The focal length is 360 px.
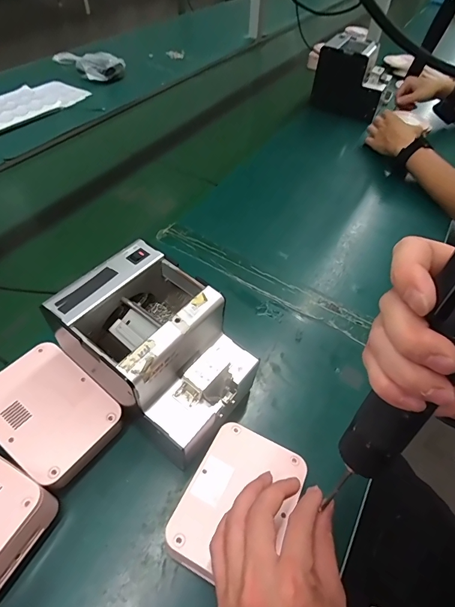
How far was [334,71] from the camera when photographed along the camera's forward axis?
88.7 cm

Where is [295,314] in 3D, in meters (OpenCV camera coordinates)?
(0.103, 0.016, 0.537)

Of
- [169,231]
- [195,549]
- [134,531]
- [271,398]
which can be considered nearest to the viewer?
[195,549]

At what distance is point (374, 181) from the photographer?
0.802 meters

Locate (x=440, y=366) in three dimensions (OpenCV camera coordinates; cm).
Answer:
(10.7, 3.2, 17.6)

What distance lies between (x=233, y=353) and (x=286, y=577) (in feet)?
0.690

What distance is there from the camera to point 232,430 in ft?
1.249

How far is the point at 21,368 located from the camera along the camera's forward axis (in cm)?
38.9

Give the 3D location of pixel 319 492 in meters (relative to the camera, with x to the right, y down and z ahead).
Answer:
(0.075, 0.153, 0.288)

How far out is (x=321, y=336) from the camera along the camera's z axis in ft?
1.684

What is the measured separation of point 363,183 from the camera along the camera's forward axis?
80.0 centimetres

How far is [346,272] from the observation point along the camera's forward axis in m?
0.598

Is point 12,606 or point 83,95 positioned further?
point 83,95

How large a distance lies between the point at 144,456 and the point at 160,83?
3.529 feet

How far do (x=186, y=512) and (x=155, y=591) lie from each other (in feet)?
0.269

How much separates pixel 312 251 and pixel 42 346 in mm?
435

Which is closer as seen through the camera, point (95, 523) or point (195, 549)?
point (195, 549)

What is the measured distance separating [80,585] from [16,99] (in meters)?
1.018

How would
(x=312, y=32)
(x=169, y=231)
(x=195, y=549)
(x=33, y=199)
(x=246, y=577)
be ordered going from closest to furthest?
(x=246, y=577), (x=195, y=549), (x=169, y=231), (x=33, y=199), (x=312, y=32)

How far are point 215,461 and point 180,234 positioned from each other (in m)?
0.394

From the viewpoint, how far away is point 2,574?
12.22 inches

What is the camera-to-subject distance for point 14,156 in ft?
2.543

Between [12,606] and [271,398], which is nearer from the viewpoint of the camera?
[12,606]
